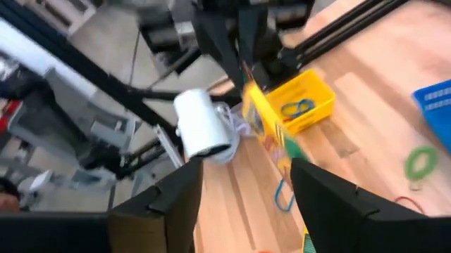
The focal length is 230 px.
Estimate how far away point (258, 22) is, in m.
0.226
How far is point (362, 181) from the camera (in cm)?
40.1
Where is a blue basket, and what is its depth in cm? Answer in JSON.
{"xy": [433, 95], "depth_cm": 37.8}
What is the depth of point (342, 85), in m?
0.529
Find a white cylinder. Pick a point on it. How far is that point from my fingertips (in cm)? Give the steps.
Where the fingertips would meet: pixel (247, 166), depth ≈ 10.9 cm
White cylinder: pixel (202, 132), depth ≈ 50.6 cm
Forward = object depth - fingertip depth = 50.6 - 10.9 = 39.7 cm
Right of the fingertips ≈ -6.1 cm
Down from the fingertips ≈ -0.7 cm
Distance = √(forward² + right² + down²) = √(39.7² + (-6.1)² + (-0.7)²) = 40.2 cm
